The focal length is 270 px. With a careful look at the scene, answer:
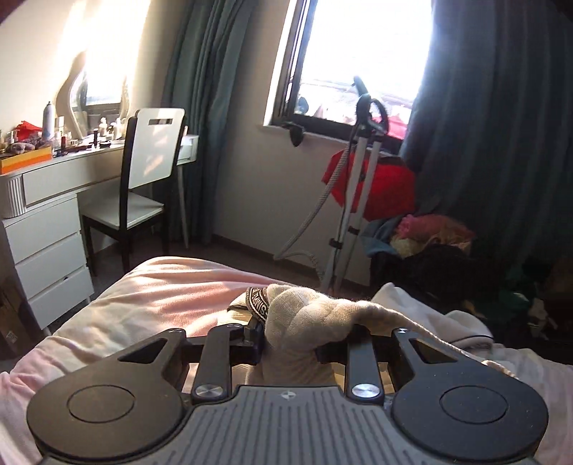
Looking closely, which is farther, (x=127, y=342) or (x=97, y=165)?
(x=97, y=165)

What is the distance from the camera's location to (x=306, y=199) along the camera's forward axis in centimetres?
147.3

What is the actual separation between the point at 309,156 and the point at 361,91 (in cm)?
66.4

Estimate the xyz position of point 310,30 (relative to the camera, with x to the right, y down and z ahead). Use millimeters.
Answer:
(132, -1308, 1199)

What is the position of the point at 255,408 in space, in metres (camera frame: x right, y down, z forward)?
(-0.008, 0.038, 0.054)

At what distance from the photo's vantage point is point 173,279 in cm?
42.8

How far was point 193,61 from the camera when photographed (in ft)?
4.07

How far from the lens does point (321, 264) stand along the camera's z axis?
1.57 metres

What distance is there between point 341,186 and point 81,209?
1.26 metres

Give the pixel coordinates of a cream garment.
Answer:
(304, 322)

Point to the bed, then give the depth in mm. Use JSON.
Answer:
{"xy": [161, 297], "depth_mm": 388}

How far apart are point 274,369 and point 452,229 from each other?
1.16m

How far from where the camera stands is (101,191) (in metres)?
1.18

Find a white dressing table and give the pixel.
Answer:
(54, 186)

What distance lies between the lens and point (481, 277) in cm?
75.2

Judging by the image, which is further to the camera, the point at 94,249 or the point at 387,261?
the point at 94,249

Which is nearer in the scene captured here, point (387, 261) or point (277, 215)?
point (387, 261)

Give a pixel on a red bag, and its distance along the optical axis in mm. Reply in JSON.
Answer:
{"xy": [387, 189], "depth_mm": 986}

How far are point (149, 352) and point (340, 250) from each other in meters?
0.92

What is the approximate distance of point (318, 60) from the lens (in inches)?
50.13

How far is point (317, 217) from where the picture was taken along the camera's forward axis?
4.884 feet

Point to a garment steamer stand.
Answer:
(358, 196)
